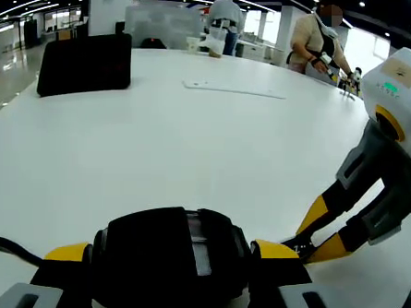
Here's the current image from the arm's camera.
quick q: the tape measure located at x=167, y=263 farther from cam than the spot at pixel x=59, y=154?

no

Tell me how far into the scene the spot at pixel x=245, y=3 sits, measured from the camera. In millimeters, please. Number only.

5110

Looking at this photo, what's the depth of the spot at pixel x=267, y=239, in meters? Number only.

0.181

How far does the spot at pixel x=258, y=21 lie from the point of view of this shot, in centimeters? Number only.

531.1

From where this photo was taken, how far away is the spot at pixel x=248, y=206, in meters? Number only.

0.211

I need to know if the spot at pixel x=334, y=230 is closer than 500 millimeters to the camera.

yes

